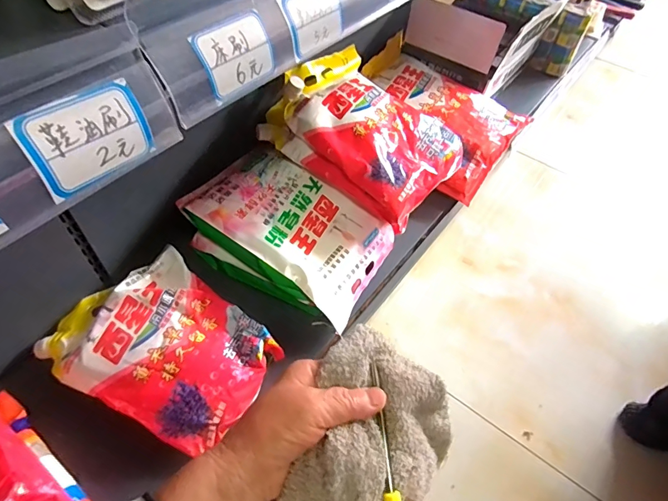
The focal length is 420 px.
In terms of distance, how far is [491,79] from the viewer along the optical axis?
1003mm

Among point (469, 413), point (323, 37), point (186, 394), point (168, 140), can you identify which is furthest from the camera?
point (469, 413)

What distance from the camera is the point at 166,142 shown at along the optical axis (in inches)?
8.66

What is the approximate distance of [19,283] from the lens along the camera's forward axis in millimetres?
586

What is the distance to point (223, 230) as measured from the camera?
27.38 inches

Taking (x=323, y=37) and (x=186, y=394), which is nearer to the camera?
(x=323, y=37)

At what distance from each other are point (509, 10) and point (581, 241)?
2.194 ft

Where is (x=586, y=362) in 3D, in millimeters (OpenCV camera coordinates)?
(517, 230, 865)

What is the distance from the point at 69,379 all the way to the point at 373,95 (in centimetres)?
67.8

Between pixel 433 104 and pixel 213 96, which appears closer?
pixel 213 96

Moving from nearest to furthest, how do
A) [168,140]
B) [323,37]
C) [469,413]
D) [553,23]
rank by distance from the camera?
[168,140]
[323,37]
[469,413]
[553,23]

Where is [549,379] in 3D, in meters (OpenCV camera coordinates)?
(0.429, 0.258, 0.841)

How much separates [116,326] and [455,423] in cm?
60.8

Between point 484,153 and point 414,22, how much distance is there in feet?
1.27

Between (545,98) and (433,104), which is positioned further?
(545,98)

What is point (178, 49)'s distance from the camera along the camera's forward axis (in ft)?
0.71

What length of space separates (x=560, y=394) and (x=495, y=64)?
751 millimetres

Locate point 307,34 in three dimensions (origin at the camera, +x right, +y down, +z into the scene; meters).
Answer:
(-0.017, -0.140, 0.274)

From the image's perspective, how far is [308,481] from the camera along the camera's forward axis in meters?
0.27

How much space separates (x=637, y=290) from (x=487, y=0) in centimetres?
90.9

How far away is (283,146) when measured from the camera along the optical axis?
76.8cm

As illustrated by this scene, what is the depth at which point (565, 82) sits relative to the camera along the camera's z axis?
4.144 ft

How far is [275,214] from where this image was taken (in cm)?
71.8
